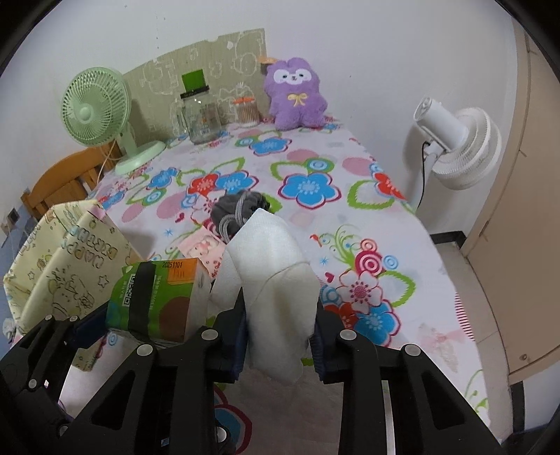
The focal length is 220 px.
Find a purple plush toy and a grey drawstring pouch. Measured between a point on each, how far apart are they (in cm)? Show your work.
Purple plush toy: pixel (298, 98), depth ≈ 41.0 cm
Grey drawstring pouch: pixel (235, 207), depth ≈ 21.5 cm
Difference in the image plane ≈ 29.8 cm
Depth difference = 41.0 - 21.5 = 19.5 cm
Straight-line distance = sqrt(difference in the image plane^2 + depth difference^2) = sqrt(29.8^2 + 19.5^2) = 35.6 cm
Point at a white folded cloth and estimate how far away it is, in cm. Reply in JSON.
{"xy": [277, 280], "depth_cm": 10.1}
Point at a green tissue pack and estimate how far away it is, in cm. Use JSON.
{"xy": [158, 298], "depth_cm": 10.8}
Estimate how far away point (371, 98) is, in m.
0.507
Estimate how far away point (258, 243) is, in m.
0.115
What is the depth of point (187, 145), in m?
0.491
